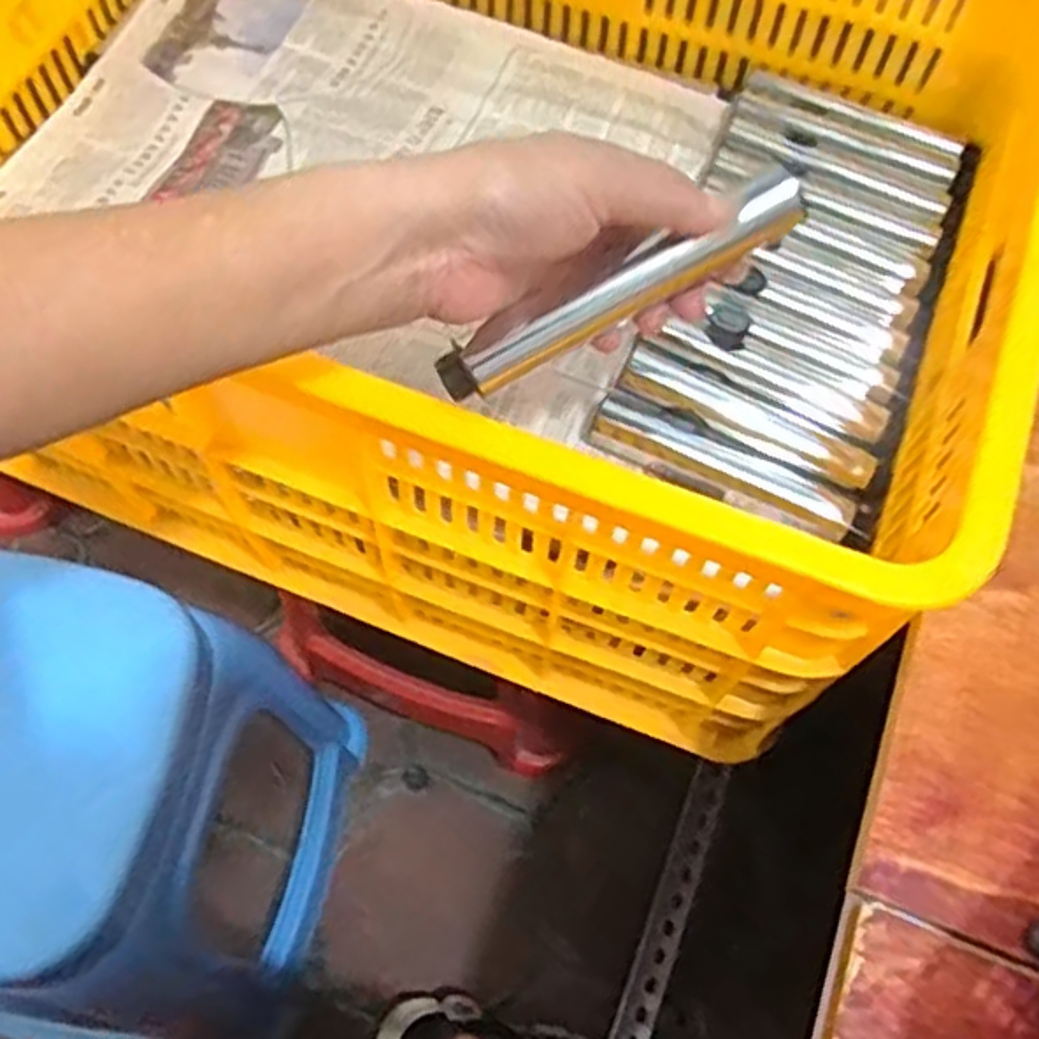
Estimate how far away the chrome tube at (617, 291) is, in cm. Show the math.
Edge pixels: (444, 391), (802, 190)
Physical size ≈ 15.7 cm
Apparent size = √((802 − 444)² + (391 − 190)²) = 411 px
Focal length ≈ 990 px
Depth = focal length × physical size / apparent size = 990 × 15.7 / 411 = 37.8 cm
